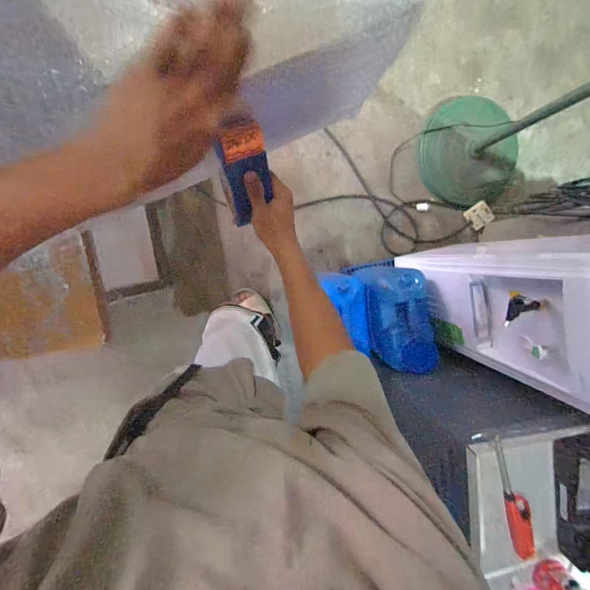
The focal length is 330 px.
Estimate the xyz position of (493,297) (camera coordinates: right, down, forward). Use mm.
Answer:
(546, 8, 907)

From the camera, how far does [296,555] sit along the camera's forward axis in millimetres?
210

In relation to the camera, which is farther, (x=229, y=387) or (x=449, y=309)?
(x=449, y=309)

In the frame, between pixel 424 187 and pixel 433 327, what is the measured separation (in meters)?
0.727

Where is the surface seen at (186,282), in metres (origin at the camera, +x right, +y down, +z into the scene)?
(-0.473, -0.056, 1.435)

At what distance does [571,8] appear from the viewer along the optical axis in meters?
1.472

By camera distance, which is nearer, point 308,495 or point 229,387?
point 308,495

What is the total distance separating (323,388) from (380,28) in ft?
1.388

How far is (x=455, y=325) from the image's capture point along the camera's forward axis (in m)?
1.008

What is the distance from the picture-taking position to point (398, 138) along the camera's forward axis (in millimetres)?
1389

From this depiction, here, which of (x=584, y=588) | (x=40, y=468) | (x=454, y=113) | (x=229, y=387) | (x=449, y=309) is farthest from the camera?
(x=454, y=113)

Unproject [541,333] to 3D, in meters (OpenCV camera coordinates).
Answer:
(0.565, 0.088, 0.754)

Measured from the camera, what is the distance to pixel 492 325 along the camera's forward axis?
3.038 feet

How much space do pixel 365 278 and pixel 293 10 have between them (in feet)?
2.765

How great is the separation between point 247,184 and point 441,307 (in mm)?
818

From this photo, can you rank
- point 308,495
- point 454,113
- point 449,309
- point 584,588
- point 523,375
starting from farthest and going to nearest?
point 454,113, point 449,309, point 523,375, point 584,588, point 308,495

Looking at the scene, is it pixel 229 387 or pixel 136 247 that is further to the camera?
pixel 136 247

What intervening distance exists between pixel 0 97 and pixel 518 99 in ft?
6.393

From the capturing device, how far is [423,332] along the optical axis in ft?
3.482

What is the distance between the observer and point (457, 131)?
4.558 ft

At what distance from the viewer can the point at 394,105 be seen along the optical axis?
1.338 meters

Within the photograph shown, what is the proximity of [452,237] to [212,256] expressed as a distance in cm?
110.0

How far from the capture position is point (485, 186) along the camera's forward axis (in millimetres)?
1457
